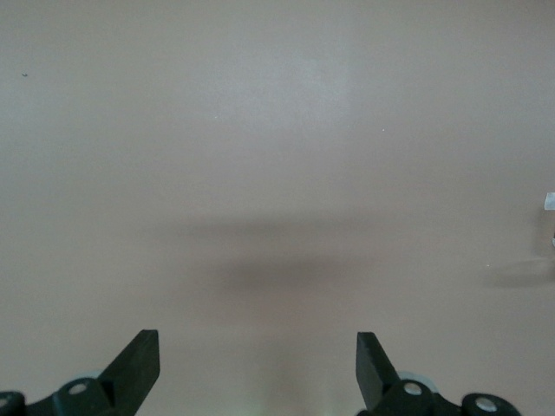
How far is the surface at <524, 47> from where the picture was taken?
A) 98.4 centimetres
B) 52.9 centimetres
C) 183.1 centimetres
B
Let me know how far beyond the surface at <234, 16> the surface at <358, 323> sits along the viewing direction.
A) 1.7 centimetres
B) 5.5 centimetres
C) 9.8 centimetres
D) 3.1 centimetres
C
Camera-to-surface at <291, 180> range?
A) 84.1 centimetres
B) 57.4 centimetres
B
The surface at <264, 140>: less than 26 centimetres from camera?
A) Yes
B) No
B
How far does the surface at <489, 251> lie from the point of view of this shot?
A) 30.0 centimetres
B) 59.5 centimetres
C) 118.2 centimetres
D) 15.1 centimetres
B
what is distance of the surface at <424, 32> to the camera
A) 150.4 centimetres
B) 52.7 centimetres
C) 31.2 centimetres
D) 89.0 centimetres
B
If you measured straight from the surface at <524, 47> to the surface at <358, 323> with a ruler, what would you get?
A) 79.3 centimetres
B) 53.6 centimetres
B
